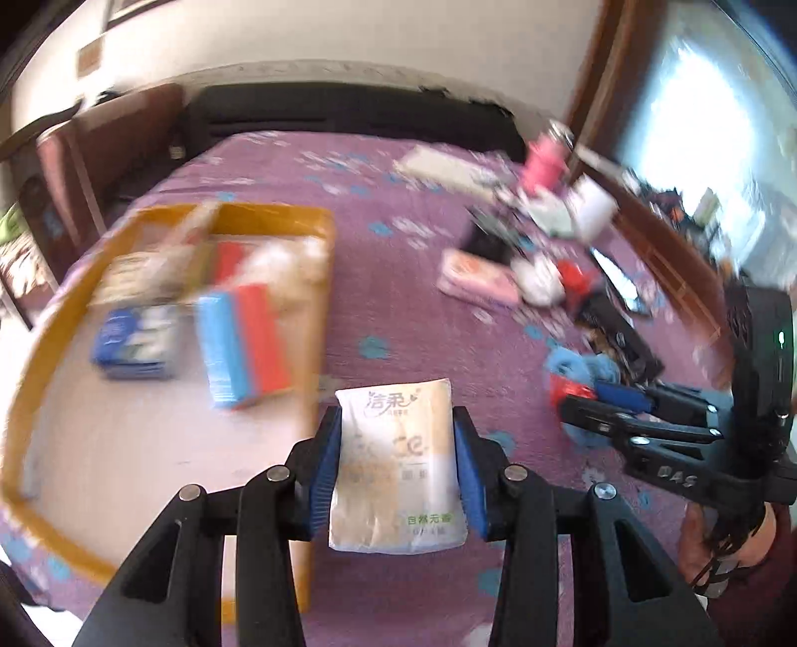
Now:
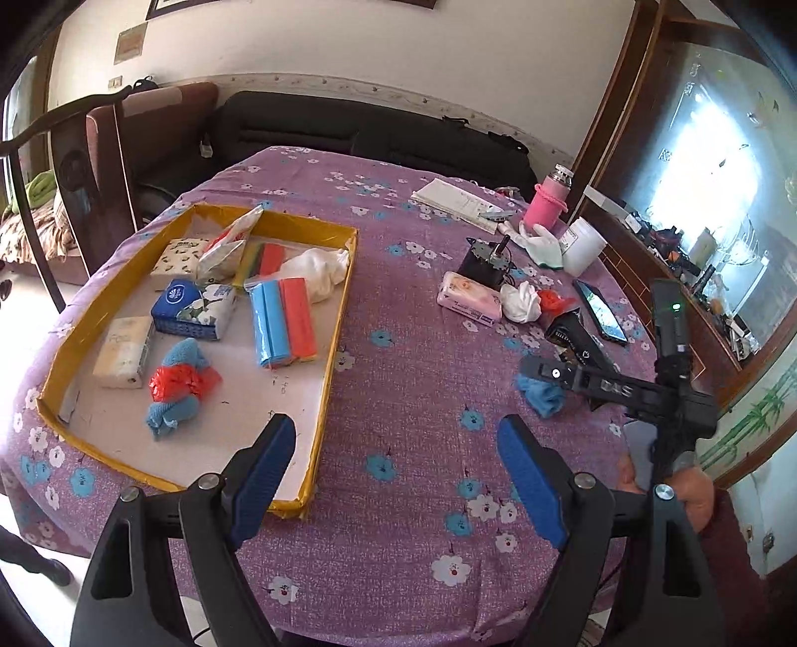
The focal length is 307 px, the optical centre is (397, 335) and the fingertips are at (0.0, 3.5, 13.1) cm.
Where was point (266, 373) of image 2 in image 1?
[229, 418]
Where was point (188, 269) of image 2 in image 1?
[134, 291]
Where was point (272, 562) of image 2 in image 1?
out of view
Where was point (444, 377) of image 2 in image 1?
[458, 390]
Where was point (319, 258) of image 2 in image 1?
[285, 252]
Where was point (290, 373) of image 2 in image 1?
[257, 414]
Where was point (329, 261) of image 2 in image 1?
[298, 254]
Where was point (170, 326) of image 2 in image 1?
[114, 368]
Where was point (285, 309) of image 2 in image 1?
[242, 328]
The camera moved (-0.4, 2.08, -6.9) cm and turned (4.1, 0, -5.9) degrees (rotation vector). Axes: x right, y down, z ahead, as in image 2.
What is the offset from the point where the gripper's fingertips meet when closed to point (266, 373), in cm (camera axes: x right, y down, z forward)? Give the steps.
Same point in image 1: (229, 418)
Lens distortion: too large to triangulate
Depth by eye ≈ 22.9 cm
Right of the camera ≈ -10.5 cm
Down from the camera ≈ 3.1 cm
From the fingertips = (right, down, depth) - fingertips = (-10.5, 3.1, 22.9) - (0.0, 3.5, 13.1) = (-10.5, -0.4, 9.8) cm
Between the fingers? no
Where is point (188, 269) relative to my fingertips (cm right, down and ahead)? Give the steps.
Same point in image 1: (134, 291)
Lens distortion: too large to triangulate
Depth by eye ≈ 24.9 cm
Right of the camera ≈ -20.9 cm
Down from the camera ≈ -6.6 cm
From the fingertips = (right, down, depth) - fingertips = (-20.9, -6.6, 24.9) - (0.0, 3.5, 13.1) = (-20.9, -10.1, 11.8) cm
Between the fingers? no
